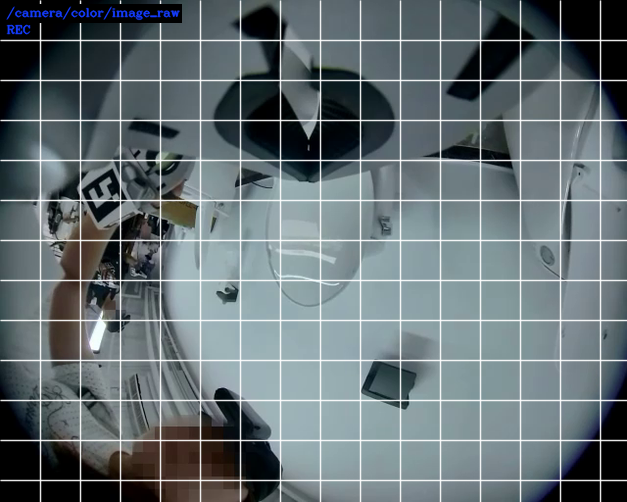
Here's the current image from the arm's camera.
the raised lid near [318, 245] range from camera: 15.5 in
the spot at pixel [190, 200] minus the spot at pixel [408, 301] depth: 20.9 in
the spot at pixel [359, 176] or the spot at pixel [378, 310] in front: The spot at pixel [359, 176]
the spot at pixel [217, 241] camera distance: 54.4 in
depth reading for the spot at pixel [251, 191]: 48.3 in
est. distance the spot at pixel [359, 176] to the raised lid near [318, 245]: 8.1 in
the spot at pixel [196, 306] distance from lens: 55.7 in
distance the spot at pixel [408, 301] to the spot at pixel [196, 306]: 78.4 in
